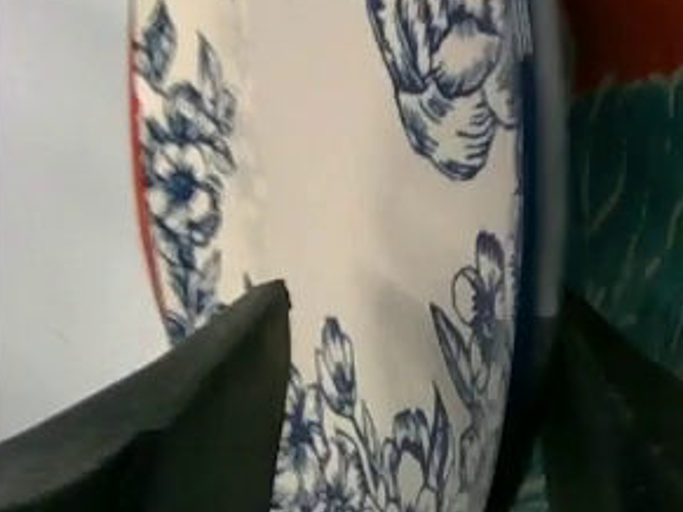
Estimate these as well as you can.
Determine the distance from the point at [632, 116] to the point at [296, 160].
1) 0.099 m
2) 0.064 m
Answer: 1)
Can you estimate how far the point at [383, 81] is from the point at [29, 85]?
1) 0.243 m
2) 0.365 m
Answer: 2)
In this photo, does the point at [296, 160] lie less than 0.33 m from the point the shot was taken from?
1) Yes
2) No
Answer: 1)
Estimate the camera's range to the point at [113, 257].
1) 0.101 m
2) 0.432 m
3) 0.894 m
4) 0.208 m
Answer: 2)
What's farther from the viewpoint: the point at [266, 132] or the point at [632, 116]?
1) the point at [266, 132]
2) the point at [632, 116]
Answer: 1)
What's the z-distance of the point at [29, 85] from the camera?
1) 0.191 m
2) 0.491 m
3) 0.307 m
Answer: 2)
